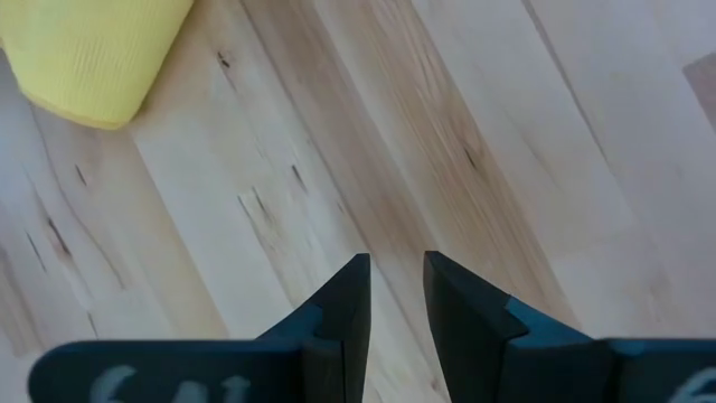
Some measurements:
Prompt: What forward distance along the approach axis separates the fingertips from the yellow towel located at (95, 50)?
Response: Approx. 0.085 metres

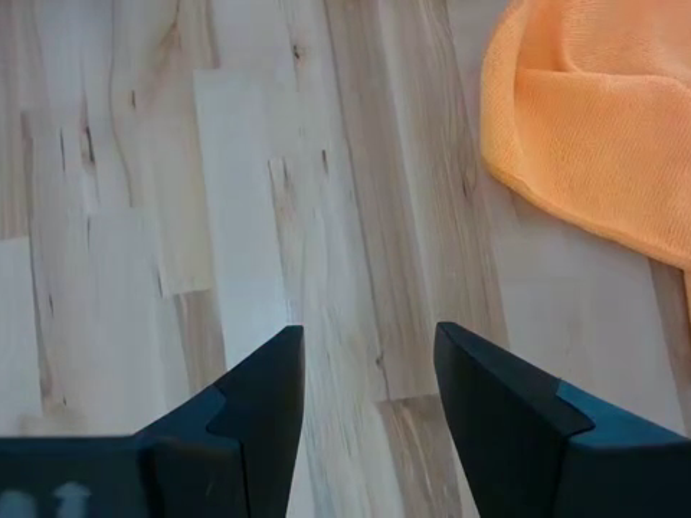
Prompt: What forward distance along the approach axis separates the fingertips from the orange towel located at (638, 158)?
Response: Approx. 0.174 metres

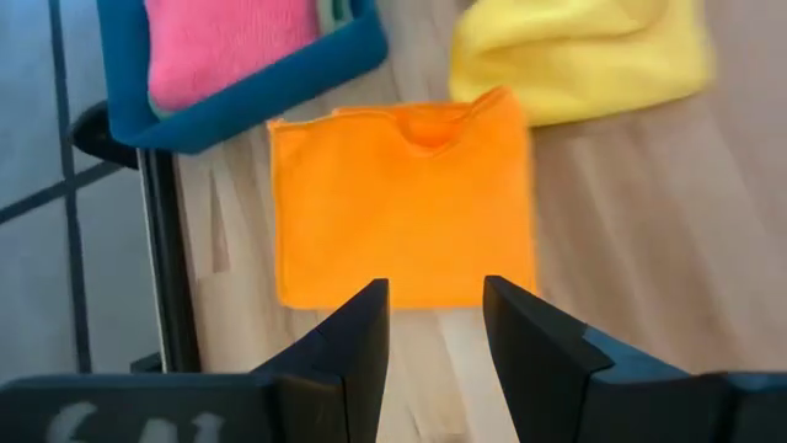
Prompt: What forward distance along the approach axis separates the fingertips from the flat square located at (406, 211)?
Response: Approx. 0.188 metres

